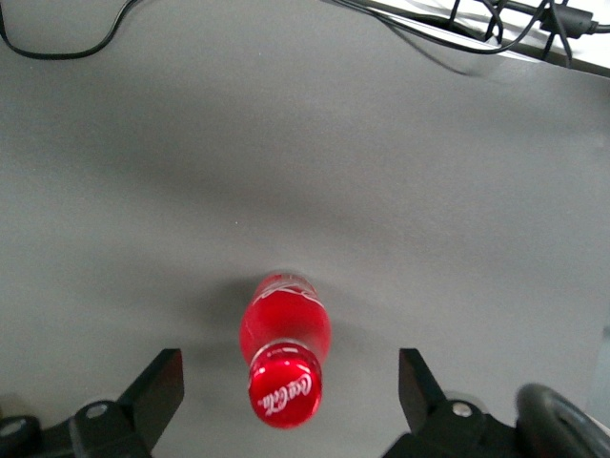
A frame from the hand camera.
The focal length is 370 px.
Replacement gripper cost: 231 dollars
> If I'm looking through this camera, how far away is the spot at x=206, y=393? A rough figure will do.
approx. 31 cm
> Which is further off, the coke bottle located at x=284, y=358 or the spot at x=129, y=369?
the spot at x=129, y=369
> Could you work out the distance between the spot at x=97, y=28 and the spot at x=338, y=260? A rough figure will do.
approx. 28 cm
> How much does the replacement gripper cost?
The replacement gripper costs 231 dollars.
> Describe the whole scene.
A red Coca-Cola bottle stands on a plain grey surface, seen from above between two black gripper jaws. Black cables run along the top of the view, and another thick black cable is at the lower right.
> The spot at x=434, y=281 is how far from the camera? A rough figure will do.
approx. 32 cm
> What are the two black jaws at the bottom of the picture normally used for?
They are used to grip and pick up objects.
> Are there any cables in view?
Yes, black ones.
